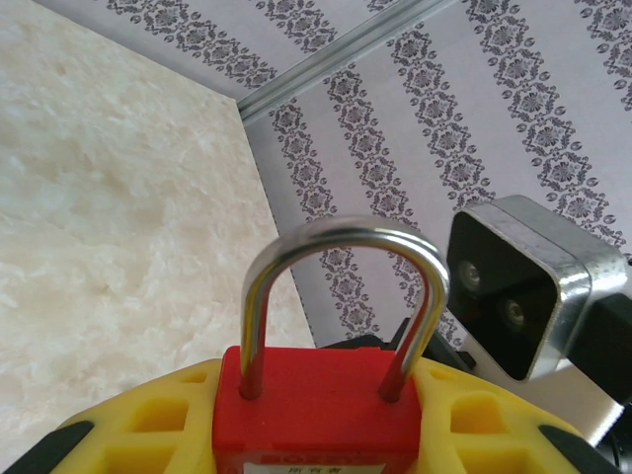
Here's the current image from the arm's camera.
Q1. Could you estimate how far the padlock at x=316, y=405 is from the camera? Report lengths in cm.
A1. Somewhere near 7.1 cm.

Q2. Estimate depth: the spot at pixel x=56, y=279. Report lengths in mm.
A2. The spot at pixel x=56, y=279 sits about 350 mm away.

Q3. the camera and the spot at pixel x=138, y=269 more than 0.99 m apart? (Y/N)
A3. N

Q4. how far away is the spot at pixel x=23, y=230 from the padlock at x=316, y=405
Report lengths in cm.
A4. Just about 37.3 cm.

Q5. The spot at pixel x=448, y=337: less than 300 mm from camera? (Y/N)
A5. N

